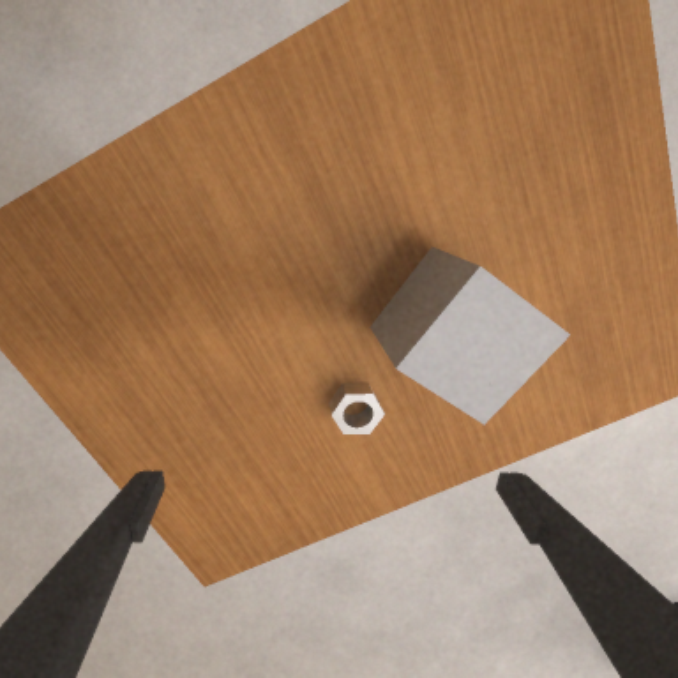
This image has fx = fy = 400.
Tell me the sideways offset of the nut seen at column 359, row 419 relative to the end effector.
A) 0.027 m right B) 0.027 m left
A

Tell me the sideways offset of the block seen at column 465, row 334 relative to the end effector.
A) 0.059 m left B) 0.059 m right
B

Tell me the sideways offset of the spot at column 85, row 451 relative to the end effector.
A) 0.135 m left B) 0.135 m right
A

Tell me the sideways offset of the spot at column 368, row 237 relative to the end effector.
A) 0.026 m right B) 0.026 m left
A

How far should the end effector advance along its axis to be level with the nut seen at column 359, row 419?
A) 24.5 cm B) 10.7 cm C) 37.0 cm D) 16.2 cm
B

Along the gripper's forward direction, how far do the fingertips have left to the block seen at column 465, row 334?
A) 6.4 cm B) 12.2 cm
A

